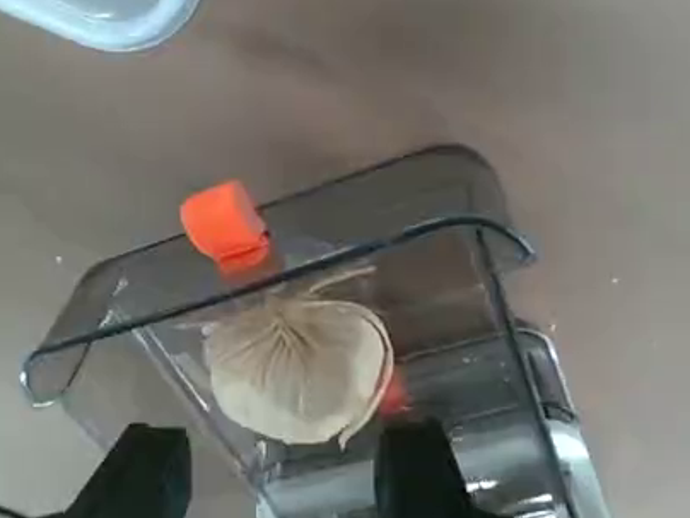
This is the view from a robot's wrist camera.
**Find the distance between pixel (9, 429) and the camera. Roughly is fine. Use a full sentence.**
From the viewpoint of this photo, pixel (9, 429) is 13 inches away.

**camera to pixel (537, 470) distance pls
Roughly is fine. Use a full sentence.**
Judging by eye, pixel (537, 470) is 9 inches from the camera.

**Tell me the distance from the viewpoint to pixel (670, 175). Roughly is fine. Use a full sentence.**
The z-distance from the camera to pixel (670, 175) is 9 inches.

